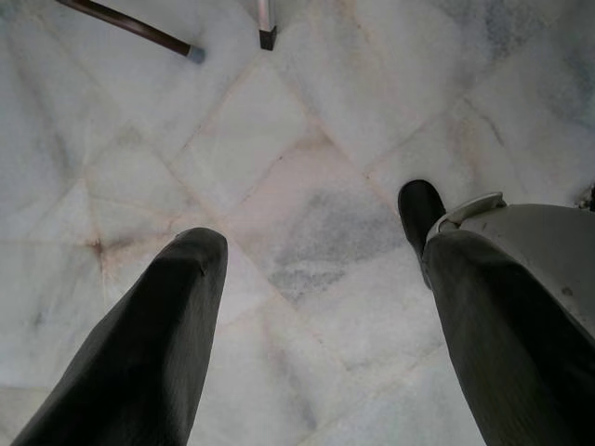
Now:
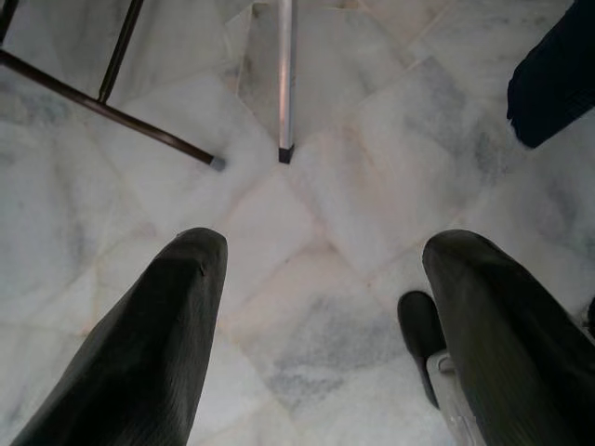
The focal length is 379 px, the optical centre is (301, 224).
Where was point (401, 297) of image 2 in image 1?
[401, 188]
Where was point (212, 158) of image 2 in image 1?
[189, 48]
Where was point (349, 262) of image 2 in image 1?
[345, 155]
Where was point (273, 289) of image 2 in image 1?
[269, 188]
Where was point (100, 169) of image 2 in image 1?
[69, 70]
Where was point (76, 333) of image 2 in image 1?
[79, 243]
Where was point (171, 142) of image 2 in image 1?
[140, 31]
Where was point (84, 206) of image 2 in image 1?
[59, 114]
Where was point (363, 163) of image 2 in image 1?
[359, 42]
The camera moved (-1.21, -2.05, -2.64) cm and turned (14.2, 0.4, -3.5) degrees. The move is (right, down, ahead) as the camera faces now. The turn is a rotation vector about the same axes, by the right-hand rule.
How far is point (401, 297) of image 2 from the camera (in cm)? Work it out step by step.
In image 1: (401, 188)
Lens distortion: small
Corrected for the turn = (401, 188) rotated by (-14.2, -0.4, 3.5) degrees = (398, 289)
Parallax in y = 289 − 297 = -8 px, too small to triangulate
Depth by eye ≈ 64.7 cm
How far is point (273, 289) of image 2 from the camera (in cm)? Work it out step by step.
In image 1: (269, 188)
Lens distortion: small
Corrected for the turn = (269, 188) rotated by (-14.2, -0.4, 3.5) degrees = (265, 280)
Parallax in y = 280 − 289 = -9 px, too small to triangulate
Depth by eye ≈ 67.8 cm
